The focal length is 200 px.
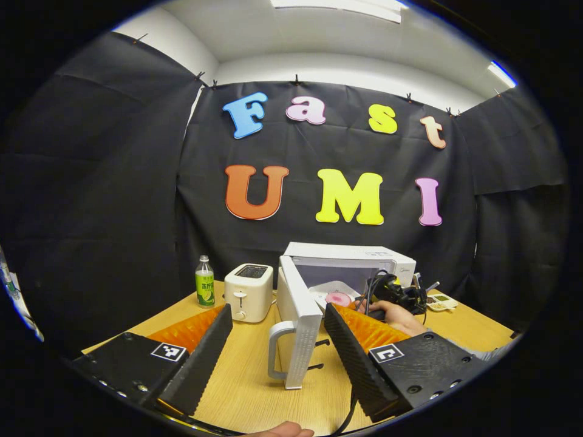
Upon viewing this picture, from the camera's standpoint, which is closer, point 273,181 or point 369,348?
point 369,348

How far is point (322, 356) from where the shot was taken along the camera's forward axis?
319 mm

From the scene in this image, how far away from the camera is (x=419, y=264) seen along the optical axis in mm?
828

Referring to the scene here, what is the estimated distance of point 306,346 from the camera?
0.646 feet

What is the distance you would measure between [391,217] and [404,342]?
900 mm

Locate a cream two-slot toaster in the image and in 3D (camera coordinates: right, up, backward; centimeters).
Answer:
(248,292), at (-11.3, -22.3, -46.8)

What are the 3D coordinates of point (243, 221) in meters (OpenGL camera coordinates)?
(-0.221, -0.017, -0.871)

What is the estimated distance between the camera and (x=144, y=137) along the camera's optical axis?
0.61 metres

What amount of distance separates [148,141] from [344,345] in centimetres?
99.1

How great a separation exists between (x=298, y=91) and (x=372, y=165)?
664mm

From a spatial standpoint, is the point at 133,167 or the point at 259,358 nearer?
the point at 259,358

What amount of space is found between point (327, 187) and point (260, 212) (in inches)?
13.35

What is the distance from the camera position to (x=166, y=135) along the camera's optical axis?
2.370ft

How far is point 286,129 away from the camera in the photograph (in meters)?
0.91

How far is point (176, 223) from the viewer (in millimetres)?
840

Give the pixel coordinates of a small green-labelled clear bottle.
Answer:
(204,282)

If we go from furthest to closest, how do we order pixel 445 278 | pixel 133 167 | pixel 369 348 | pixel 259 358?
pixel 445 278
pixel 133 167
pixel 259 358
pixel 369 348

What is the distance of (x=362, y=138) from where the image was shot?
893 millimetres

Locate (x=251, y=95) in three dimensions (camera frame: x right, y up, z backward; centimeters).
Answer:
(-22.9, 83.6, -92.3)
